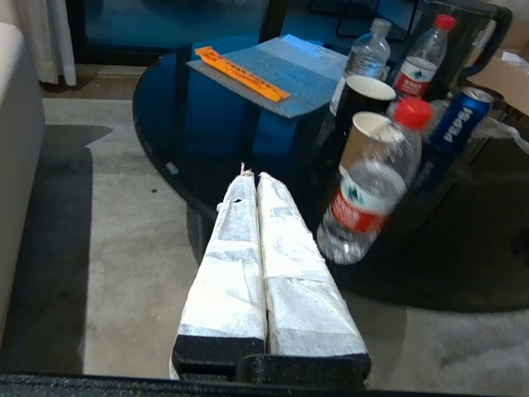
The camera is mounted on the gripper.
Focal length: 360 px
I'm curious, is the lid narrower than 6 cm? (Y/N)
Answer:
Y
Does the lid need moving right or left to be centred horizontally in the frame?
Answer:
left
